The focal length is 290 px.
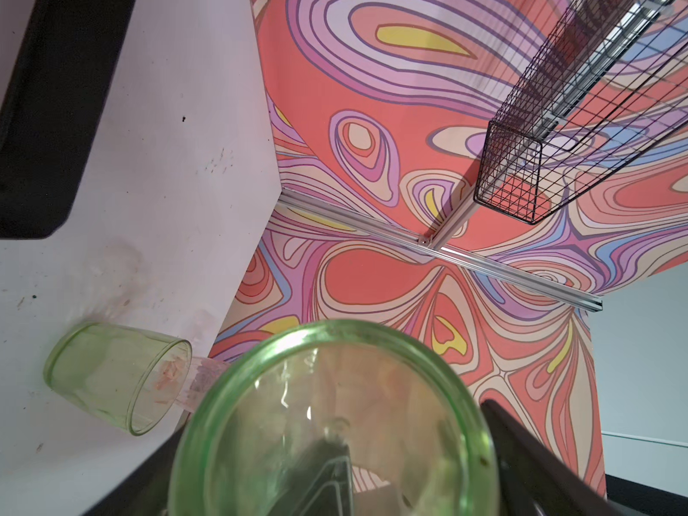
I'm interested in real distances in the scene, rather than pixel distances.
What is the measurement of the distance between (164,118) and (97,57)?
15.1cm

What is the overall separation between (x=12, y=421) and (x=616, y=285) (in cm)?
112.4

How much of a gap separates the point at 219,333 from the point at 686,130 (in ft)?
3.001

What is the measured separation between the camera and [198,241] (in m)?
0.445

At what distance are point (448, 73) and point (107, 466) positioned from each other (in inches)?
27.77

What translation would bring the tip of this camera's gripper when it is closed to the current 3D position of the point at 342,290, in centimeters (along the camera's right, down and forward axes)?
(-0.3, 3.0, 66.3)

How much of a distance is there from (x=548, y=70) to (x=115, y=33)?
0.479 metres

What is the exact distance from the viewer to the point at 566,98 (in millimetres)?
376

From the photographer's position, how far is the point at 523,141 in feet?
1.454

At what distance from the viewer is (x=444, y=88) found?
461 millimetres

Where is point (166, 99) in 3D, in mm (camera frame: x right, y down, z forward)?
(-183, -154, 302)

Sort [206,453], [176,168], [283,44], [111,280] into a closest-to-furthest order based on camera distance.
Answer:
[206,453]
[111,280]
[176,168]
[283,44]

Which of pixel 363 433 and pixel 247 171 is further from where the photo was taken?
pixel 247 171

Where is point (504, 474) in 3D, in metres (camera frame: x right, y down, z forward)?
(0.043, 0.053, 0.076)

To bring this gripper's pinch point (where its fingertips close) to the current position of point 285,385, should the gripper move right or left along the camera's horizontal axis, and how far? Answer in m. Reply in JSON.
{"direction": "left", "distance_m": 0.019}

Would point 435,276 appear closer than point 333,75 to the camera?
No

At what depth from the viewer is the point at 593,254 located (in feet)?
2.231

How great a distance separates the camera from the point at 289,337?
90 mm

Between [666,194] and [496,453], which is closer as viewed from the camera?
[496,453]

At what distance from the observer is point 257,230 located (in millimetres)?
677

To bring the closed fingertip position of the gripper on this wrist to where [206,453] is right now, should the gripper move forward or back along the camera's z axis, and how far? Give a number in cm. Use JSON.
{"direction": "back", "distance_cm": 2.0}

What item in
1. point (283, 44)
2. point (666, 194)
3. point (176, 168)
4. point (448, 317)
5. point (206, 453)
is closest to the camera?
point (206, 453)

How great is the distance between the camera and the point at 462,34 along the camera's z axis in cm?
39.0

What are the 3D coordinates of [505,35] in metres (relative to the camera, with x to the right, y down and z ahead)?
(0.217, -0.280, 0.378)

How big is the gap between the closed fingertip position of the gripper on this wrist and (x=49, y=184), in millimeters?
200

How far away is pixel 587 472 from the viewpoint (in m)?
0.645

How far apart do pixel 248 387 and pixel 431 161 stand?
59.3 cm
